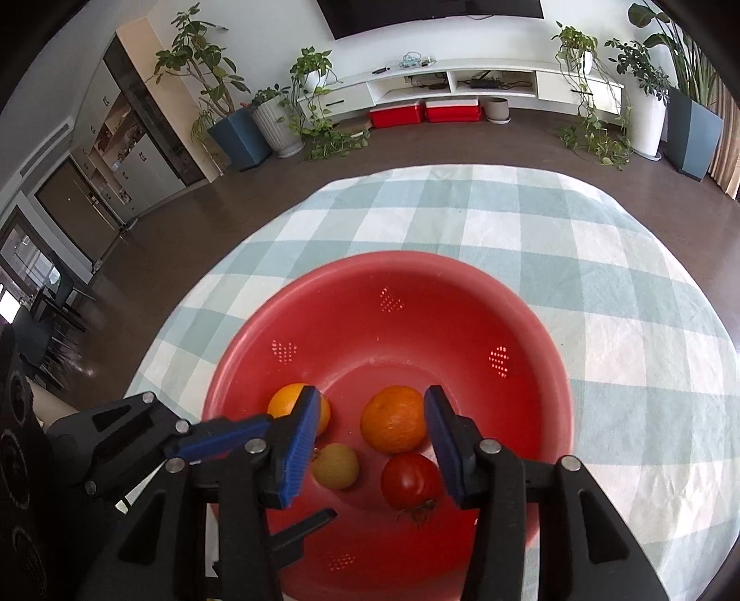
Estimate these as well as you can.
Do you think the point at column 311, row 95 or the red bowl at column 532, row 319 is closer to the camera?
red bowl at column 532, row 319

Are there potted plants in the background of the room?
Yes, there are.

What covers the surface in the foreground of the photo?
The surface is covered by a checked tablecloth in pale green-blue and white.

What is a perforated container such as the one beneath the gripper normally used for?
It is normally used for rinsing and draining food.

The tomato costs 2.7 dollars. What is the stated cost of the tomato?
The stated cost of the tomato is 2.7 dollars.

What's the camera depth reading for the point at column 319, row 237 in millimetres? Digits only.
289

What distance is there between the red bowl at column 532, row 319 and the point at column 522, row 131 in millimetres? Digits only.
1672

